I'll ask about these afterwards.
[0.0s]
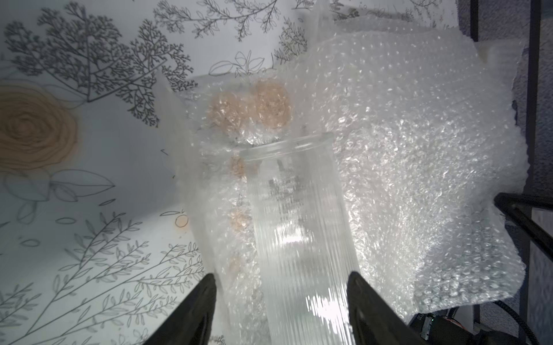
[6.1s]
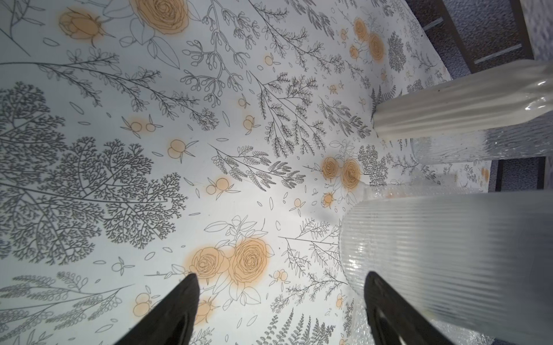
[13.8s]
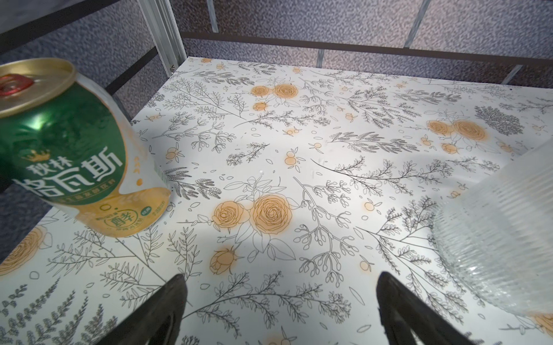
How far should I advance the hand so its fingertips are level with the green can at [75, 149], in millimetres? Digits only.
34
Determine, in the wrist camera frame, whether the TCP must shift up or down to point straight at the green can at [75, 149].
up
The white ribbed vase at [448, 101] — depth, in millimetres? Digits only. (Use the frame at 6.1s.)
217
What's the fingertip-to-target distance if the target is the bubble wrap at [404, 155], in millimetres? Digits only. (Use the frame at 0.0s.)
156
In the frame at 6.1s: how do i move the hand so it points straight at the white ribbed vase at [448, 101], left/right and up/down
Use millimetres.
right by 190, up by 56
